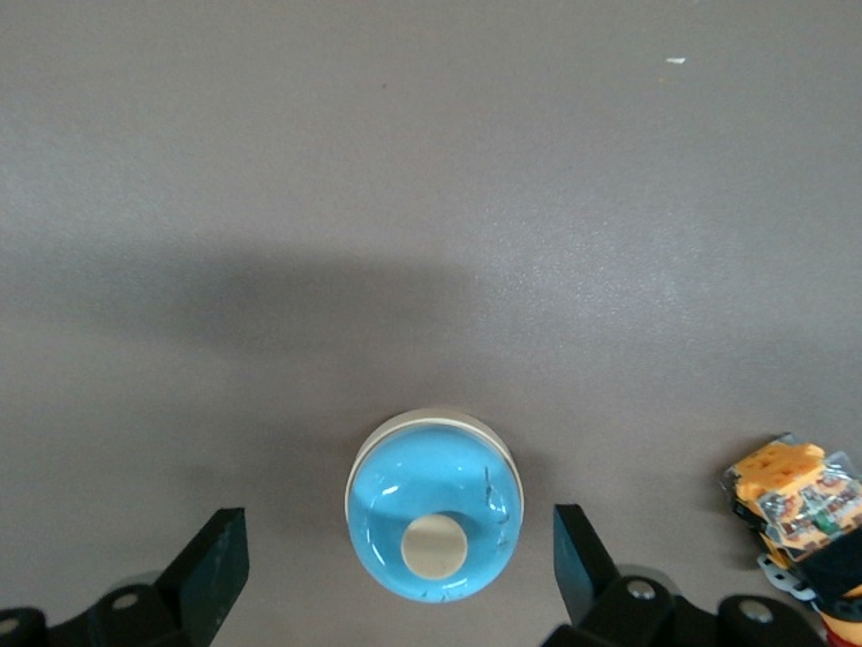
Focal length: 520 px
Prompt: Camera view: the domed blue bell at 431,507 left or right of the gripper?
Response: Right.

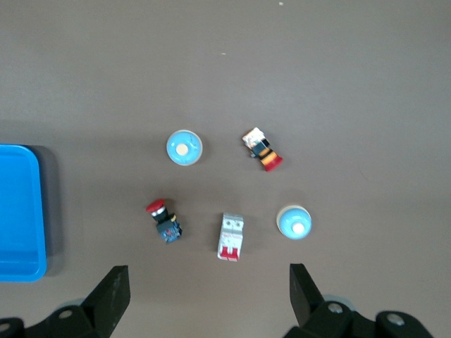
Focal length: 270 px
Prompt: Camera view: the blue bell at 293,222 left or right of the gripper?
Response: Right.

